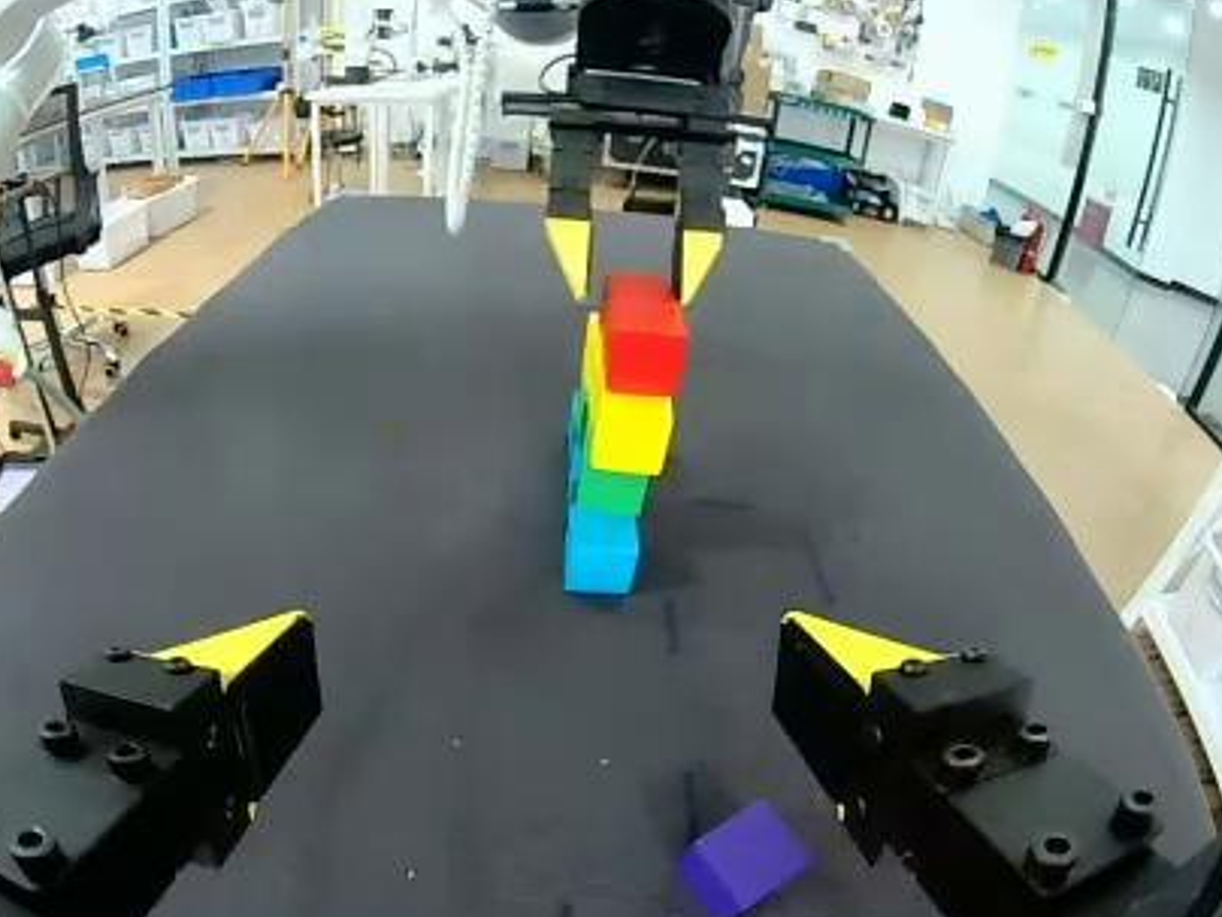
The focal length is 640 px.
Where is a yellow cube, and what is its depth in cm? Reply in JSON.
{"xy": [627, 428], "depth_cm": 26.6}
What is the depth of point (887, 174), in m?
4.330
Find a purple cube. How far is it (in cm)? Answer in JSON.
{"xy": [748, 857], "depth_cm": 15.6}
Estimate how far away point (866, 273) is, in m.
0.704
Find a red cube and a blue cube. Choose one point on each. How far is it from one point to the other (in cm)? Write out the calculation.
Red cube: at (648, 337), depth ≈ 25.3 cm
Blue cube: at (600, 540), depth ≈ 27.7 cm
Gap in the image plane ≈ 8.9 cm
Depth gap = 27.7 - 25.3 = 2.4 cm
Total distance = sqrt(gap in the image plane^2 + depth gap^2) = sqrt(8.9^2 + 2.4^2) = 9.2 cm
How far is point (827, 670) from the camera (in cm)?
8.4
